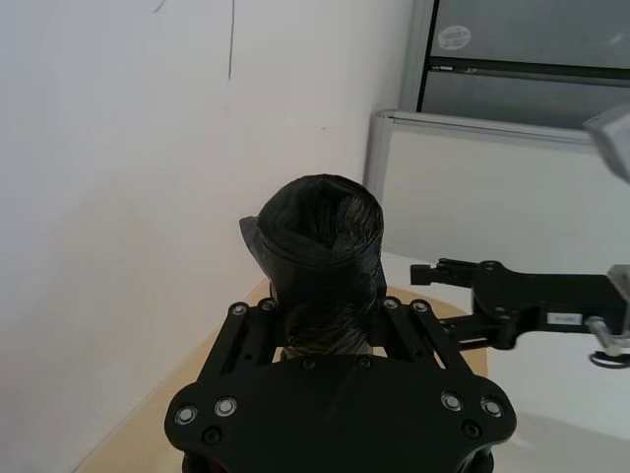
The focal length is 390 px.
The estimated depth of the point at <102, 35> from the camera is 198 mm.
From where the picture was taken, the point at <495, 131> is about 648 mm away.
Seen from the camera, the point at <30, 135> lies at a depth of 182 mm.
